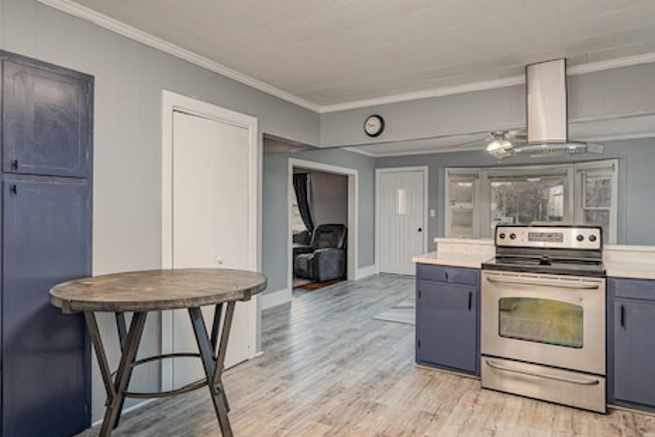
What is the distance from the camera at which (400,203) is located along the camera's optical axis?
748 centimetres

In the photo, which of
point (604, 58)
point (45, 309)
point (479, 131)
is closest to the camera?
point (45, 309)

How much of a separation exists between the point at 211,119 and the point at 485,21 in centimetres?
199

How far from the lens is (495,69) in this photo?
3083 mm

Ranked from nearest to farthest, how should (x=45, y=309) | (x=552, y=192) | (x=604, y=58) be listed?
1. (x=45, y=309)
2. (x=604, y=58)
3. (x=552, y=192)

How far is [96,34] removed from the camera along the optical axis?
2359mm

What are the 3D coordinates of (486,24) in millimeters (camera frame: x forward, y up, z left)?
(2366, 1164, -959)

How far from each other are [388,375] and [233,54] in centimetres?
266

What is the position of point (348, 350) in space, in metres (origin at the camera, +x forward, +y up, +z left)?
(3.64, -1.19, -0.20)

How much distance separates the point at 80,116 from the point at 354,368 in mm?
2572

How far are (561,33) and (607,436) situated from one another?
2401 millimetres

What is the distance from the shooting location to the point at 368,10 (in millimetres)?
2230

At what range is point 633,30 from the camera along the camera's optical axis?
7.82ft

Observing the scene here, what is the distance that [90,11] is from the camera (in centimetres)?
229

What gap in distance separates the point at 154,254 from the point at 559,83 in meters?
3.10

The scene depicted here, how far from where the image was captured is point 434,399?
2.71 metres

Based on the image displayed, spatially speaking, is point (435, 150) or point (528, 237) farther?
point (435, 150)

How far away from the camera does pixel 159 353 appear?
272cm

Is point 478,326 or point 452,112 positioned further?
point 452,112

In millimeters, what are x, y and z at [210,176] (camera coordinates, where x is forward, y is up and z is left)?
(3044, 315, 877)

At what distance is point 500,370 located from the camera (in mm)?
2787

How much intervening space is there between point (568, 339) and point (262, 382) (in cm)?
214

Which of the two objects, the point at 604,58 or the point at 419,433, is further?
the point at 604,58
